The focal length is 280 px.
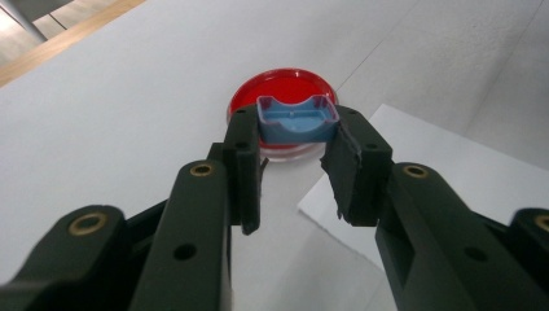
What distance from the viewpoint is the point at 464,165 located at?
16.7cm

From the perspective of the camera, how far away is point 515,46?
0.22 m

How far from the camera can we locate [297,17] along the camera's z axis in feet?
0.94

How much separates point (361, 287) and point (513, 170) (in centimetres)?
11.3

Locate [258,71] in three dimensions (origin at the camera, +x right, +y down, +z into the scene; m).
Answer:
(-0.013, -0.072, 0.244)

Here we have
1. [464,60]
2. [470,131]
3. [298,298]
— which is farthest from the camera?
[464,60]

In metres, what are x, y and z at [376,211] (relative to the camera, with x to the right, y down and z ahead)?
(0.031, 0.017, 0.083)

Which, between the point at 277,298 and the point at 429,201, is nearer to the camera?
the point at 429,201

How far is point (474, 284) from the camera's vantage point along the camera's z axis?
0.04 metres

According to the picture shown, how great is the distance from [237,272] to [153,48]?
0.25 metres

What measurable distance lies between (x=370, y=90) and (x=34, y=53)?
0.42m

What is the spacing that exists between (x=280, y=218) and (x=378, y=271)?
59 mm

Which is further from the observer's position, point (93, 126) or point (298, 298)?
point (93, 126)

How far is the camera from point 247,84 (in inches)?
8.37

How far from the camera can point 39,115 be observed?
0.25 m

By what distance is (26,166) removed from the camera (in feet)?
0.71

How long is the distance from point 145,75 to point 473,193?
0.903 ft

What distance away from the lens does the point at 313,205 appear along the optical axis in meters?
0.17

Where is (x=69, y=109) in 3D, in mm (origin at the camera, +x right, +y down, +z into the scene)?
(-185, -41, 252)

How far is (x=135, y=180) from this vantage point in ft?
0.64

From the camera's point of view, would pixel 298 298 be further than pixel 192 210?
Yes

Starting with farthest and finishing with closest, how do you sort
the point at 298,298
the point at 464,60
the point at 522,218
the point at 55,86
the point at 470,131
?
the point at 55,86 → the point at 464,60 → the point at 470,131 → the point at 298,298 → the point at 522,218

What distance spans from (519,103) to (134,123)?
28.4 cm
